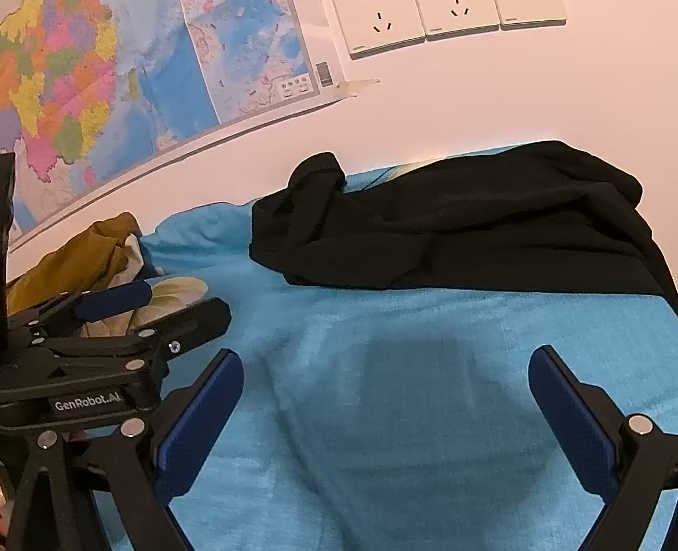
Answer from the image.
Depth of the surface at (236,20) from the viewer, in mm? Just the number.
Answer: 245
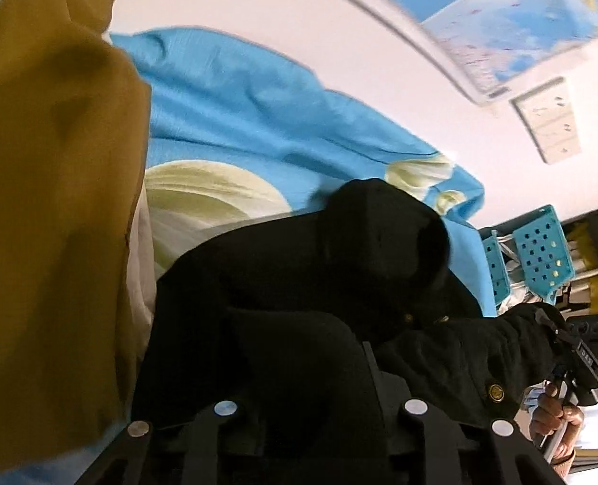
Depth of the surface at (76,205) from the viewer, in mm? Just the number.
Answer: 81
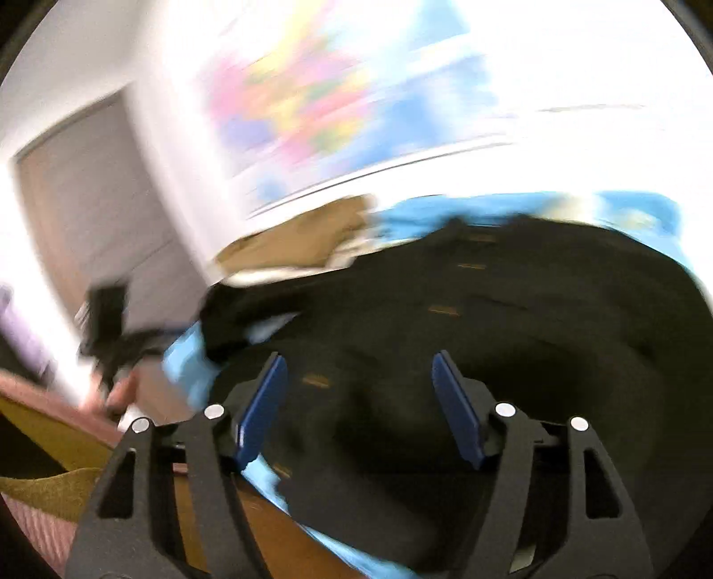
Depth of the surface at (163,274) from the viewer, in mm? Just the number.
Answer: 1299
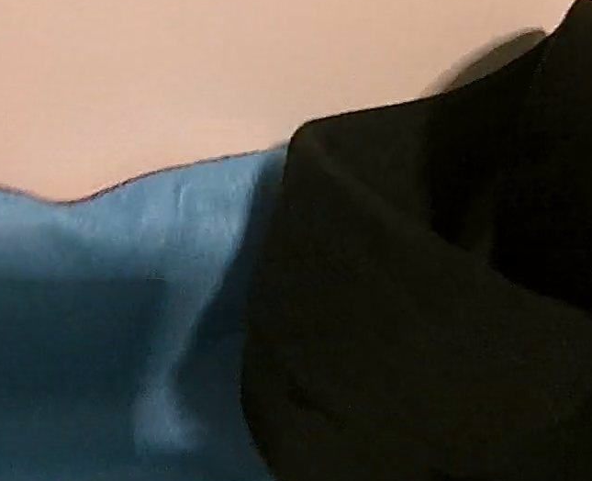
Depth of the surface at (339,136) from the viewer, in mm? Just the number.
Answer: 167
